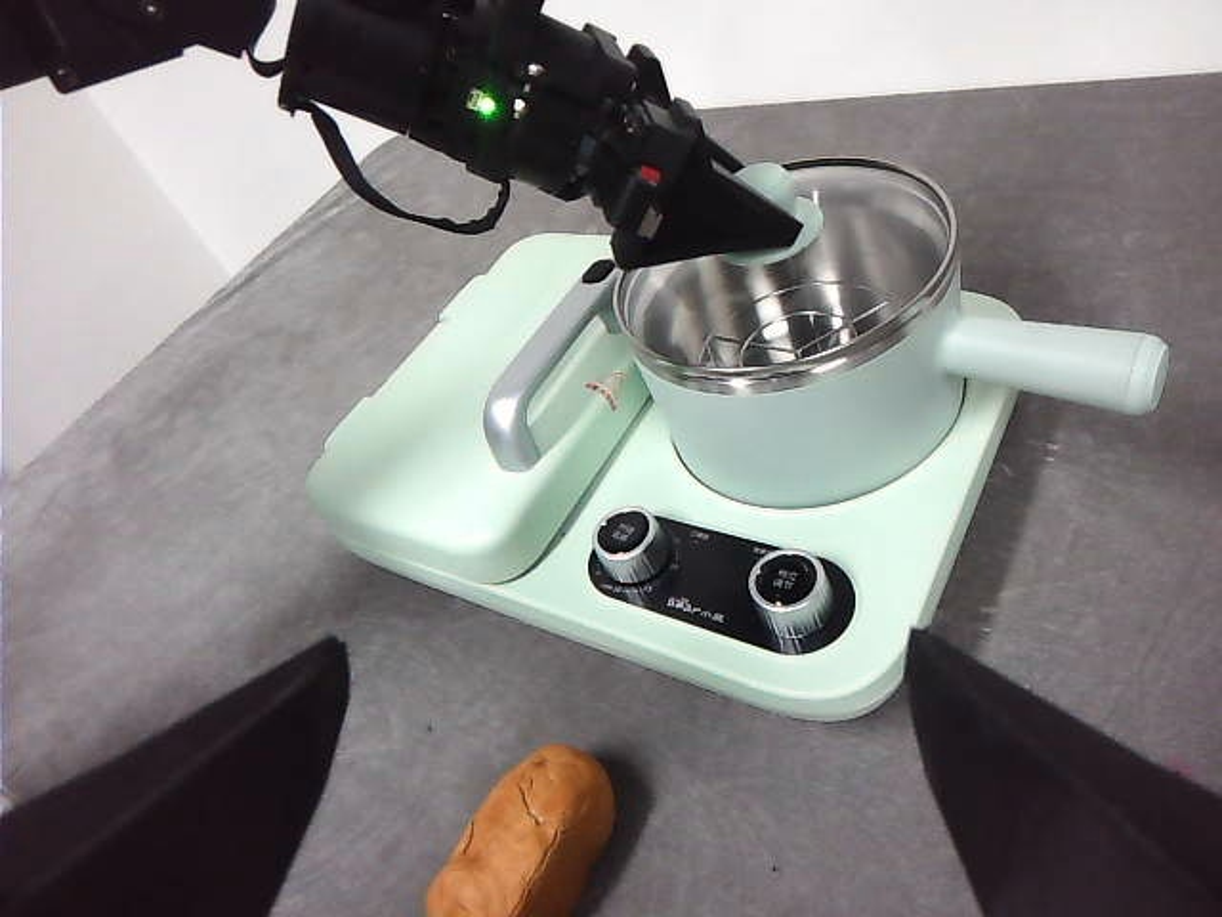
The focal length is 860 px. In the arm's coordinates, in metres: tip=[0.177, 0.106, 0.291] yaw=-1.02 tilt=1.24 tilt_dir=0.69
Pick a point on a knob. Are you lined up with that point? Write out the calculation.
Knob: at (631, 539)
Going straight down, the gripper lands: below the picture
Offset right in the picture ≈ -0.070 m
Offset up in the picture ≈ 0.206 m
Picture right, in the arm's axes = (cos(yaw), sin(yaw)) = (cos(-1.02), sin(-1.02)) = (0.523, -0.852)
Picture up, in the arm's axes = (-sin(yaw), cos(yaw)) = (0.852, 0.523)
Move = offset right · picture right + offset up · picture up = -0.070 · (0.523, -0.852) + 0.206 · (0.852, 0.523) = (0.139, 0.167) m
Target = tip + move = (0.177, 0.106) + (0.139, 0.167) = (0.316, 0.273) m
Length of the move = √(0.139² + 0.167²) = 0.217 m
Lined up (within 0.02 m)? 0.217 ≥ 0.02, so no
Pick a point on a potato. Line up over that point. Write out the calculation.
Potato: at (527, 849)
Going straight down, the gripper lands: below the picture
Offset right in the picture ≈ -0.128 m
Offset up in the picture ≈ 0.083 m
Picture right, in the arm's axes = (cos(yaw), sin(yaw)) = (cos(-1.02), sin(-1.02)) = (0.523, -0.852)
Picture up, in the arm's axes = (-sin(yaw), cos(yaw)) = (0.852, 0.523)
Move = offset right · picture right + offset up · picture up = -0.128 · (0.523, -0.852) + 0.083 · (0.852, 0.523) = (0.004, 0.152) m
Target = tip + move = (0.177, 0.106) + (0.004, 0.152) = (0.181, 0.258) m
Length of the move = √(0.004² + 0.152²) = 0.152 m
Lined up before moving (within 0.02 m)? 0.152 ≥ 0.02, so no
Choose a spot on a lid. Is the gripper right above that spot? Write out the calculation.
Lid: at (732, 325)
Going straight down, the gripper lands: below the picture
Offset right in the picture ≈ -0.002 m
Offset up in the picture ≈ 0.296 m
Picture right, in the arm's axes = (cos(yaw), sin(yaw)) = (cos(-1.02), sin(-1.02)) = (0.523, -0.852)
Picture up, in the arm's axes = (-sin(yaw), cos(yaw)) = (0.852, 0.523)
Move = offset right · picture right + offset up · picture up = -0.002 · (0.523, -0.852) + 0.296 · (0.852, 0.523) = (0.251, 0.157) m
Target = tip + move = (0.177, 0.106) + (0.251, 0.157) = (0.428, 0.263) m
Length of the move = √(0.251² + 0.157²) = 0.296 m
Lined up (within 0.02 m)? 0.296 ≥ 0.02, so no
